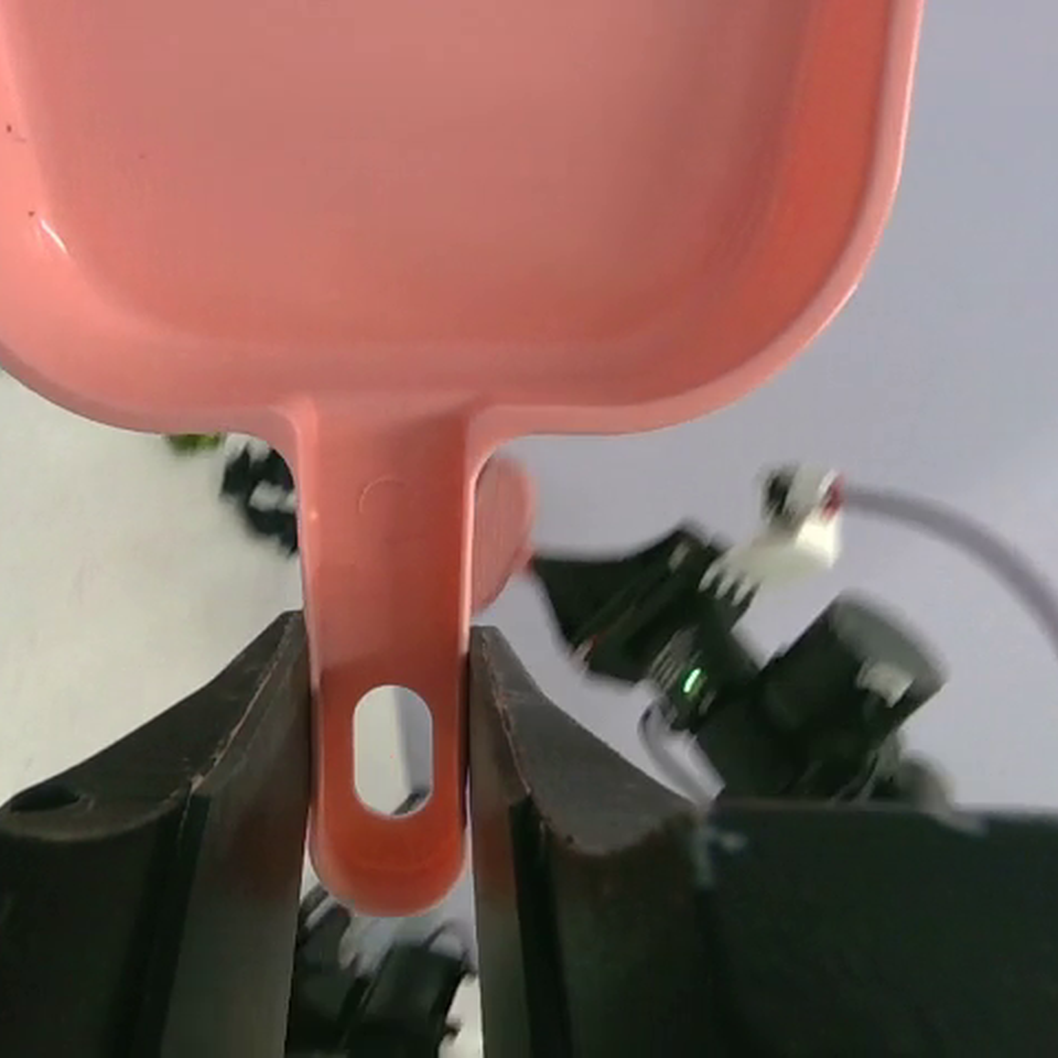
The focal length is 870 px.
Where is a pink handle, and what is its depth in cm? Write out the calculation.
Location: (384, 479)
Endpoints: (382, 413), (402, 913)
Span in the image = √((402 − 382)² + (913 − 413)²) = 500 px
True span ≈ 8.0 cm
Distance = focal length × true span / span in the image = 870 × 8.0 / 500 = 13.9 cm
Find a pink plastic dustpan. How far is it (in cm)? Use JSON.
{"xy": [389, 241], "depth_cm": 13.7}
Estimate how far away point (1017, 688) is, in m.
0.717
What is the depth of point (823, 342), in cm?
72.7
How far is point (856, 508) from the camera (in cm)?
73.9
